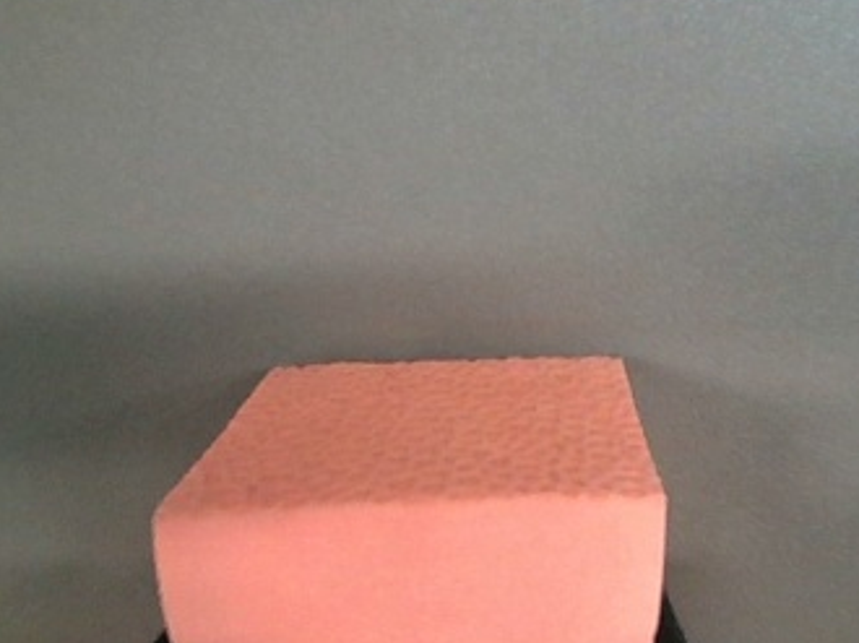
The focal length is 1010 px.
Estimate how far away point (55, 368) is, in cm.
18.0
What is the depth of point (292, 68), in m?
0.171
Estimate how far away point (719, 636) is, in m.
0.181
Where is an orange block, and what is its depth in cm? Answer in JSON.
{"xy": [412, 550], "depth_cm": 11.5}
